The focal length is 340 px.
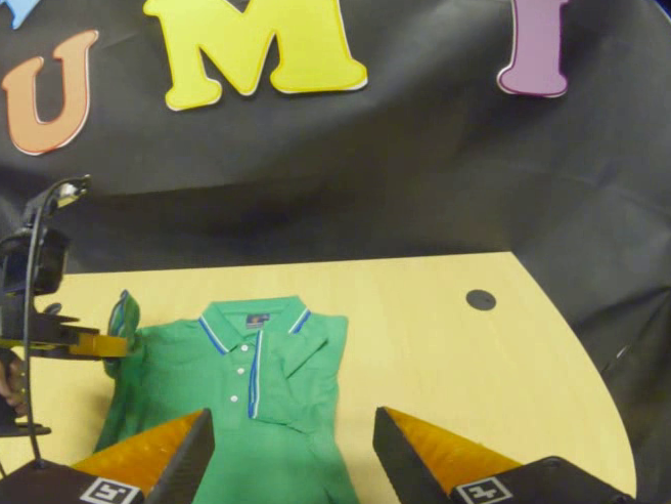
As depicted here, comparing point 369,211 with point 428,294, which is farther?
point 369,211

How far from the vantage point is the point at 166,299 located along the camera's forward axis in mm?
521

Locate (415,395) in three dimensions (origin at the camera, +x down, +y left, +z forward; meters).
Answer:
(0.197, -0.105, 0.362)

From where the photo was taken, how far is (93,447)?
0.254m

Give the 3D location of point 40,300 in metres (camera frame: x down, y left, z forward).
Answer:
(0.110, 0.639, 0.493)

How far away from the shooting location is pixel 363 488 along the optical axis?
10.08 inches

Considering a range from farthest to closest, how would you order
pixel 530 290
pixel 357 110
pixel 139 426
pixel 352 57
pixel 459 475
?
1. pixel 530 290
2. pixel 357 110
3. pixel 352 57
4. pixel 139 426
5. pixel 459 475

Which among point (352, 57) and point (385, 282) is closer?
point (352, 57)

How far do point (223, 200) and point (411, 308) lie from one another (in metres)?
0.391

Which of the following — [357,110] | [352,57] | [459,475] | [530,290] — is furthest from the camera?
[530,290]

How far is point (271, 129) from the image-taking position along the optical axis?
1.616 feet

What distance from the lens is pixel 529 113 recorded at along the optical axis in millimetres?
435

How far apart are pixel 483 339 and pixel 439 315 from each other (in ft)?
0.276

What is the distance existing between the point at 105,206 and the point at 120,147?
15.8 cm

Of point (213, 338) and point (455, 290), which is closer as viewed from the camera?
point (213, 338)

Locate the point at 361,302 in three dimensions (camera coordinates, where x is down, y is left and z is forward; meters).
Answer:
(0.091, -0.043, 0.519)

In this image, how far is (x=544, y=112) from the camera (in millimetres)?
426

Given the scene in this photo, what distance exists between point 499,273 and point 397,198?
0.833 ft

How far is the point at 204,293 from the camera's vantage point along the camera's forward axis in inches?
21.26

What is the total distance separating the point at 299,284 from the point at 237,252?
16.8 centimetres

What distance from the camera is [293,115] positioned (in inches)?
18.77

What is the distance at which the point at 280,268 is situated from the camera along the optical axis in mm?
608

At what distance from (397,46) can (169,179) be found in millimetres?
468
